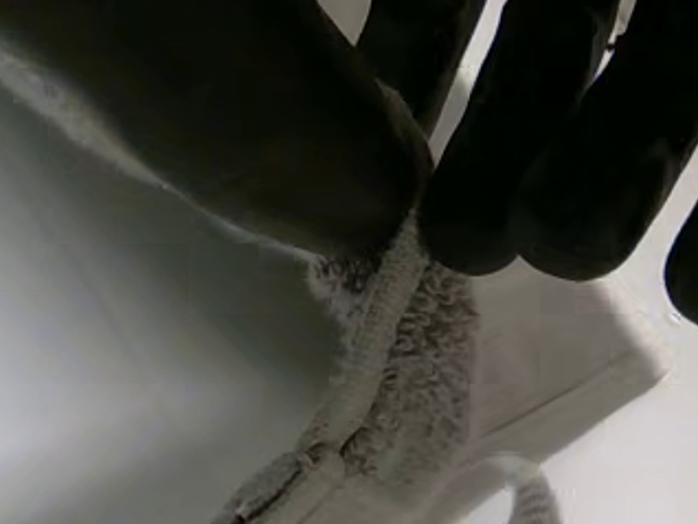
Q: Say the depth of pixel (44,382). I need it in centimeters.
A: 27.3
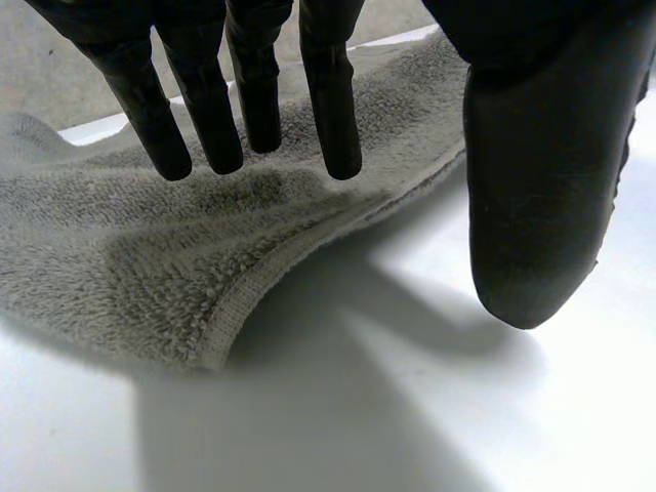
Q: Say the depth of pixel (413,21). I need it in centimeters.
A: 78.6
